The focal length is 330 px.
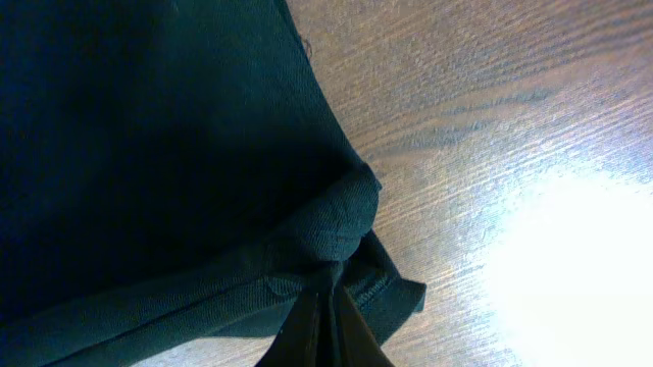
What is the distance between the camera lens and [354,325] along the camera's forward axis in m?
0.068

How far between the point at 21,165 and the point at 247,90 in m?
0.157

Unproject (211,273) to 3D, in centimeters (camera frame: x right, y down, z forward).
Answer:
(-6.9, 5.6, 20.4)

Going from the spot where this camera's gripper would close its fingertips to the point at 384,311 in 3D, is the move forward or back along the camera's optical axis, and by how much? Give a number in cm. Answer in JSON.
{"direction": "forward", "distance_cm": 9.6}

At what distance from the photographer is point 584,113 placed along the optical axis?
0.175 meters

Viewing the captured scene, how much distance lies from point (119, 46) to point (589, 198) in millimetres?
283

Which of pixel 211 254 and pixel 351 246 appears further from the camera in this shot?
pixel 211 254

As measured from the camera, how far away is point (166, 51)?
0.194 meters

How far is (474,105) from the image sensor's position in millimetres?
182

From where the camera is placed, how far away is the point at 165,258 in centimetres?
21.4

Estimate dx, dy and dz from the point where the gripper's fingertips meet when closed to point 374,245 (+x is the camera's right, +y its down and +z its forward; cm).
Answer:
(3.1, 0.2, 10.2)

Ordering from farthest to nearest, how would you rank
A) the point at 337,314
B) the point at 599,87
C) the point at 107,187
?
the point at 107,187
the point at 599,87
the point at 337,314

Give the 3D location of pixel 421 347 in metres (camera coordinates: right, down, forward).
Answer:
(0.061, 0.102, 0.204)

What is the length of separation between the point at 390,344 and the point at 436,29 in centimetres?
18.9

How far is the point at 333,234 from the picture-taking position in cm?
18.6

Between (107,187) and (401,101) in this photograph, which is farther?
(107,187)

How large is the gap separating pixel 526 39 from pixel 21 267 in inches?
13.47

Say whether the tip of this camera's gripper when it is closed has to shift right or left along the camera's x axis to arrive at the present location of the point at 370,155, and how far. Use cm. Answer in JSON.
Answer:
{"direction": "right", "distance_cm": 2.8}

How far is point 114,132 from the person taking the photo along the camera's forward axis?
0.208 meters

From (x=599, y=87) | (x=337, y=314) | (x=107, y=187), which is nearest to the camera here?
(x=337, y=314)

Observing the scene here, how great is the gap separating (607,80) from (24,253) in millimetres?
367

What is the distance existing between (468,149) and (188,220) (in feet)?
0.576

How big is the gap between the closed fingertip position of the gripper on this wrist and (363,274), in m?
0.100

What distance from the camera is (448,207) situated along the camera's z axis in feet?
0.628

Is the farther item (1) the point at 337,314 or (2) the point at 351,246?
(2) the point at 351,246

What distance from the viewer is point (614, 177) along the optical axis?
17.7cm

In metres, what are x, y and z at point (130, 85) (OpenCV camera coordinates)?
(-0.118, -0.059, 0.201)
